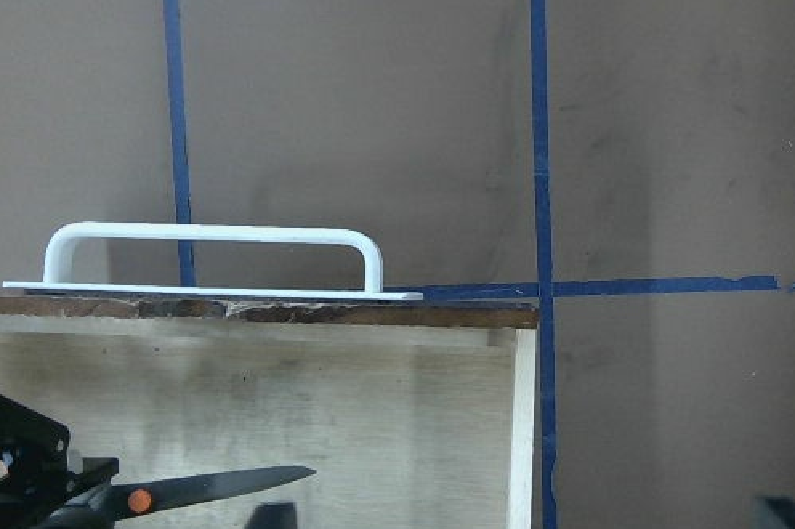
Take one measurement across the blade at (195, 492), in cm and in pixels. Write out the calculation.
Real span ≈ 9.8 cm
Edge pixels: (92, 505), (297, 480)
Apparent span = √((297 - 92)² + (505 - 480)²) = 207 px
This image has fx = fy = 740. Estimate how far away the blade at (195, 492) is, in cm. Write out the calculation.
Distance = focal length × real span / apparent span = 740 × 9.8 / 207 = 35.0 cm
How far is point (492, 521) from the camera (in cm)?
38.0
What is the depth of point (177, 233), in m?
0.356
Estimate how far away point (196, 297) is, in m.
0.340
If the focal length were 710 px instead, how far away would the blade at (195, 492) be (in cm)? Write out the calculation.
Distance = focal length × real span / apparent span = 710 × 9.8 / 207 = 33.6 cm
